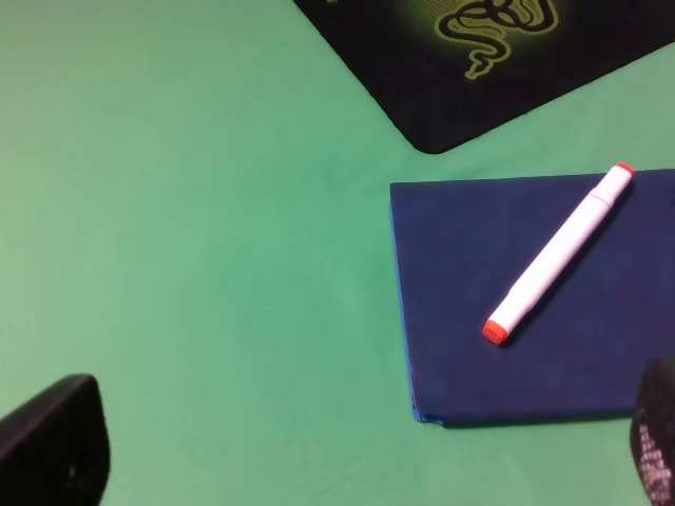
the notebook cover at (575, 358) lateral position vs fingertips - right by 12.8 centimetres
